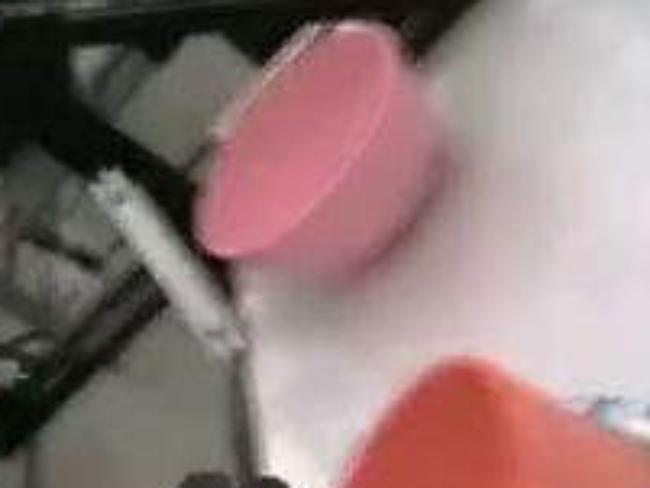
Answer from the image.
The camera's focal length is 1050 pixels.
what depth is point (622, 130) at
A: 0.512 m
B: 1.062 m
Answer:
A
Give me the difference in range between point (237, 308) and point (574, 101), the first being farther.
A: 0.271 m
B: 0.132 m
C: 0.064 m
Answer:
B
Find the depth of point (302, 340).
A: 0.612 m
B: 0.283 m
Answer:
A
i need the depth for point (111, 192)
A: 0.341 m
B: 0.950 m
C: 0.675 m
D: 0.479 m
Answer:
C
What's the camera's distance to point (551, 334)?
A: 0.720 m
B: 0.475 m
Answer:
B
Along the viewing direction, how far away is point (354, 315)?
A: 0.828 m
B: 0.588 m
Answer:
B
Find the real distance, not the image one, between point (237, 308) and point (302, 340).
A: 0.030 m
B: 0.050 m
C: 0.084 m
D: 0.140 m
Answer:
C
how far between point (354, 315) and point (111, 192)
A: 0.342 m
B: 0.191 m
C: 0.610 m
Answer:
B
